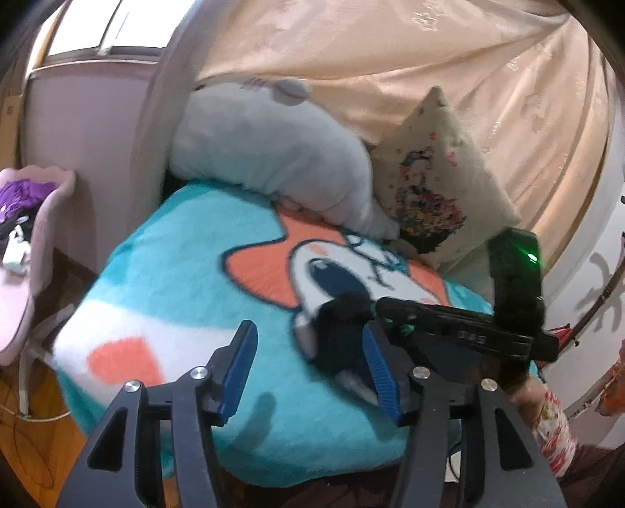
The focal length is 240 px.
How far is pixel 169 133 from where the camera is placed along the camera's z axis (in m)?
0.294

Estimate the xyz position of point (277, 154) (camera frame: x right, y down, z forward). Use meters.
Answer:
(-0.048, -0.157, 0.323)

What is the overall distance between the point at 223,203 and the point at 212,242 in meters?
0.099

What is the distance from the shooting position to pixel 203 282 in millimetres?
219

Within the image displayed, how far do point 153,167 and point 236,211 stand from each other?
0.569 ft

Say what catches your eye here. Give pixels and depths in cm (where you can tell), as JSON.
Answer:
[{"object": "patterned cushion", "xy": [434, 184], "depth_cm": 37.9}, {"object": "beige curtain", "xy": [430, 59]}, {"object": "turquoise cartoon blanket", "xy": [188, 274], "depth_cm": 21.7}, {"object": "grey plush pillow", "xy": [270, 156], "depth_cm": 32.4}, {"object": "pink chair", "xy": [44, 244]}]

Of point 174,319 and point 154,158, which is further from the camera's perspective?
point 154,158

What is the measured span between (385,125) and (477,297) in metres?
0.565

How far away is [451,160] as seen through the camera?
34.2 cm

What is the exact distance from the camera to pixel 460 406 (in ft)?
0.196

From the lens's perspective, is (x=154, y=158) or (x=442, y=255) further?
(x=442, y=255)

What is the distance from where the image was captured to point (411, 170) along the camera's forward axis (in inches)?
15.05

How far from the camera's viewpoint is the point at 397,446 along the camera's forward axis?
185mm

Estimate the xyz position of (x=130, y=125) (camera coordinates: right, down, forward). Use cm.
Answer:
(-35.3, -27.0, 31.4)

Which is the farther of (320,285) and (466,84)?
(466,84)

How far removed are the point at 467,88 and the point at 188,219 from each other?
0.682m

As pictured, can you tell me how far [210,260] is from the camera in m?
0.245

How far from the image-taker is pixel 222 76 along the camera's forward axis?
27.9 centimetres
